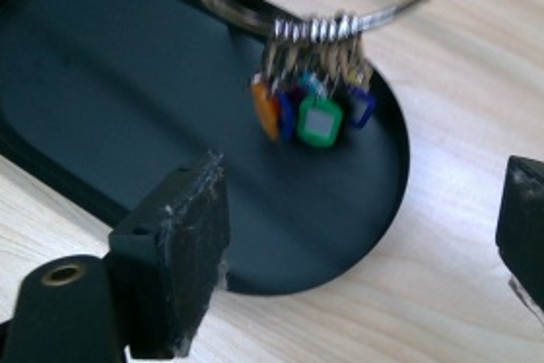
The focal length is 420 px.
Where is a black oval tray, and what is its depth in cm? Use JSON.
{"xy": [92, 74], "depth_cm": 26.9}
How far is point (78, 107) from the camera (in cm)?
26.3
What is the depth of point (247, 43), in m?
0.28
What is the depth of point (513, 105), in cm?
27.0
